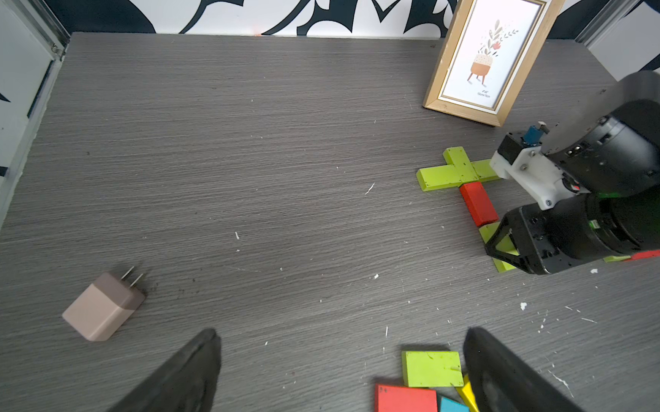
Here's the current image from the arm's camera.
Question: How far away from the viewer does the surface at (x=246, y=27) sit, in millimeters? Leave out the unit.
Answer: 482

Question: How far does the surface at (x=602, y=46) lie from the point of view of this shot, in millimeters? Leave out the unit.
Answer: 598

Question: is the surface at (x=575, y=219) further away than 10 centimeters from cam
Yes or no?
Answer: Yes.

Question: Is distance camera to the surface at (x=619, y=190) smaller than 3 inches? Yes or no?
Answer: No.

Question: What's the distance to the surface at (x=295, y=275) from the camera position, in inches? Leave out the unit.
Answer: 12.0

